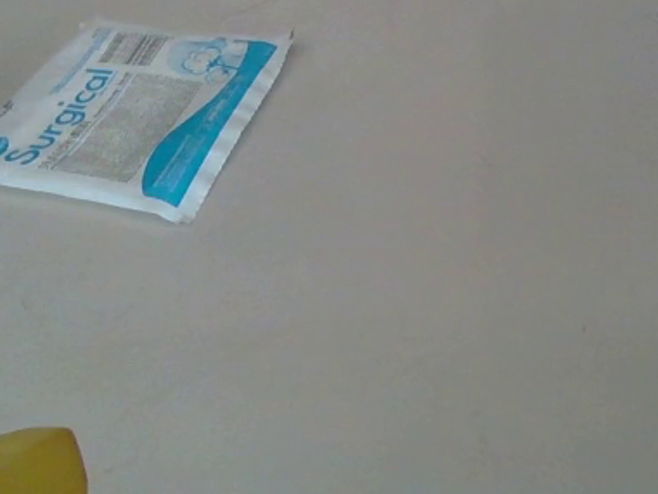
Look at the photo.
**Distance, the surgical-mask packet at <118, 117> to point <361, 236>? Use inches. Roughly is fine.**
4 inches

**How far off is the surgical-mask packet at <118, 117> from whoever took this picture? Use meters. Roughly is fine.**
0.26 meters

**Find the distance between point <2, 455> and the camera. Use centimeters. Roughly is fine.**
9 centimeters

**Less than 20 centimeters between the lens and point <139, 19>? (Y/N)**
N

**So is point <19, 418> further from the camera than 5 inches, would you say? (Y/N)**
Y

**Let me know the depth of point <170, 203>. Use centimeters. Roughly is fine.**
23 centimeters

